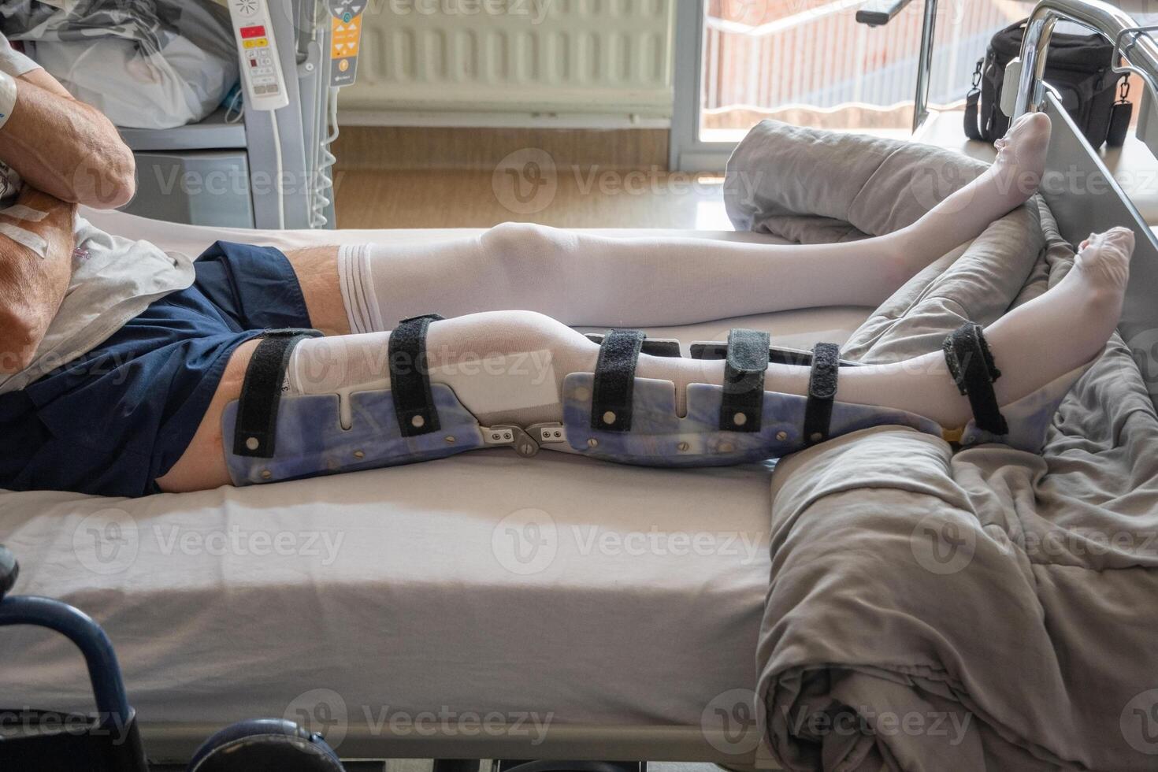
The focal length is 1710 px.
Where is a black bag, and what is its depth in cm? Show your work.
Pixel: (1062, 74)
Edge pixels: (973, 83), (1128, 88)
Size in the image = sqrt((1128 - 973)^2 + (88 - 83)^2) = 155 px
Physical size: about 22.4 cm
Depth = focal length * physical size / size in the image = 1710 * 22.4 / 155 = 247.1 cm
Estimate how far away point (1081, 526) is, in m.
1.517
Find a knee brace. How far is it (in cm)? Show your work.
Pixel: (599, 407)
Edge pixels: (222, 419), (1062, 396)
Size in the image = sqrt((1062 - 222)^2 + (419 - 396)^2) = 840 px
Physical size: about 81.4 cm
Depth = focal length * physical size / size in the image = 1710 * 81.4 / 840 = 165.7 cm
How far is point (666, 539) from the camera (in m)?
1.583
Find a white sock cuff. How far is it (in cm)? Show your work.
Pixel: (358, 288)
Edge pixels: (350, 244), (366, 331)
Size in the image = sqrt((366 - 350)^2 + (331 - 244)^2) = 88 px
Physical size: about 9.7 cm
Depth = focal length * physical size / size in the image = 1710 * 9.7 / 88 = 188.5 cm
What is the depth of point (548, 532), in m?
1.588
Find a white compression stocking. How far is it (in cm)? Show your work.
Pixel: (554, 350)
Edge pixels: (287, 379), (1109, 332)
Size in the image = sqrt((1109 - 287)^2 + (379 - 332)^2) = 823 px
Physical size: about 80.2 cm
Depth = focal length * physical size / size in the image = 1710 * 80.2 / 823 = 166.6 cm
